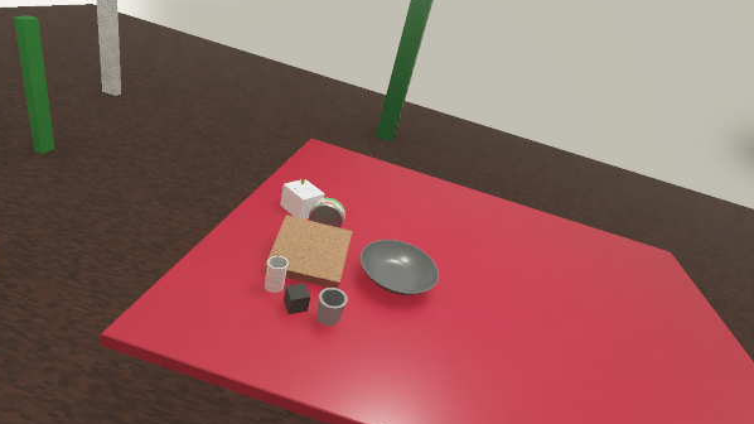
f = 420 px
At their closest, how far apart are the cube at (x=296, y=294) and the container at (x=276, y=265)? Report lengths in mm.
23 millimeters
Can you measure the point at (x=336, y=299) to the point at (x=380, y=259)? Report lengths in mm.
199 millimeters
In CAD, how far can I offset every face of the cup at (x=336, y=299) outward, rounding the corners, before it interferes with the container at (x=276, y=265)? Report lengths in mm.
83 millimeters
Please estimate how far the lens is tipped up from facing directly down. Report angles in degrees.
59 degrees
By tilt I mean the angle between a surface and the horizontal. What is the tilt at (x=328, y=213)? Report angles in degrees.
89 degrees
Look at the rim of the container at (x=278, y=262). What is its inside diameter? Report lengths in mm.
35 millimeters
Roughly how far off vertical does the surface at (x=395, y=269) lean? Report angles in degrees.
88 degrees
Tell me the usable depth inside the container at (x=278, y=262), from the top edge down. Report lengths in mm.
56 millimeters
